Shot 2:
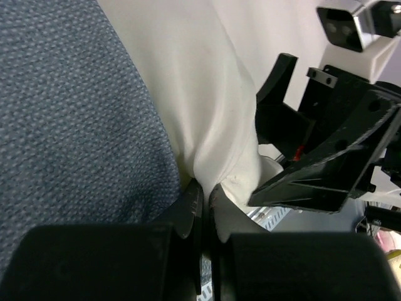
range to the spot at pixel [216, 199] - 0.11 m.
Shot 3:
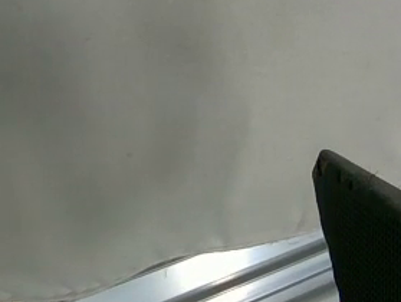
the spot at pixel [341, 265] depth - 0.14 m.
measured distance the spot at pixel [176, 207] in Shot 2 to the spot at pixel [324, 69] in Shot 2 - 0.21 m.
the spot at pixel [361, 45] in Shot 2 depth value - 0.19 m.
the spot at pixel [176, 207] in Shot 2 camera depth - 0.10 m.
